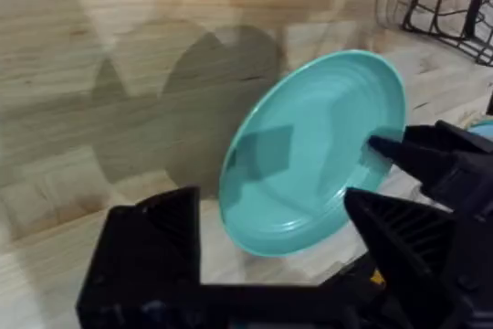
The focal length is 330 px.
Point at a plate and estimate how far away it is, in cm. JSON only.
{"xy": [310, 155], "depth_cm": 28.7}
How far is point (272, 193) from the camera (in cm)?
28.8
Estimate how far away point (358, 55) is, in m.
0.223
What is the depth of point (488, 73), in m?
0.709
